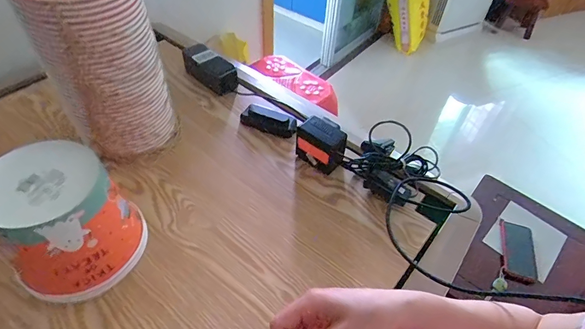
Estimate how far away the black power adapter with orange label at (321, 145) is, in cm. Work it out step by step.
Edges: (297, 127), (343, 157)
True span ≈ 9.5 cm
Span in pixels = sqrt((343 - 297)^2 + (157 - 127)^2) = 55 px
Focal length ≈ 370 px
Distance = focal length * true span / span in pixels = 370 * 9.5 / 55 = 63.9 cm
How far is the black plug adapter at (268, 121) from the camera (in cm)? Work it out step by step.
Edges: (242, 112), (296, 130)
True span ≈ 10.9 cm
Span in pixels = sqrt((296 - 242)^2 + (130 - 112)^2) = 57 px
Distance = focal length * true span / span in pixels = 370 * 10.9 / 57 = 70.8 cm
